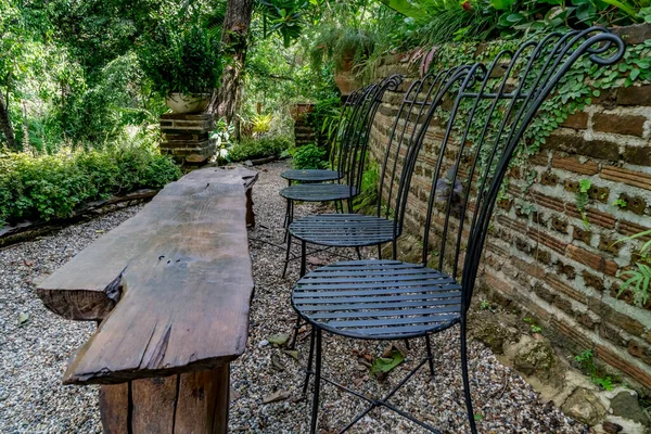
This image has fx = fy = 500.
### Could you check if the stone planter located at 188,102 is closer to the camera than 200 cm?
no

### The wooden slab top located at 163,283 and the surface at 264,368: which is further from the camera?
the surface at 264,368

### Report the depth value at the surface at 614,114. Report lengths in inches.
around 60.7 in

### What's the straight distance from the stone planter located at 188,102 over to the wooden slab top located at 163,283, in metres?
around 3.780 m

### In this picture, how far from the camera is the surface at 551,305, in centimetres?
around 178.1 cm

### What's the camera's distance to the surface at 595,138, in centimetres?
around 160.2 cm

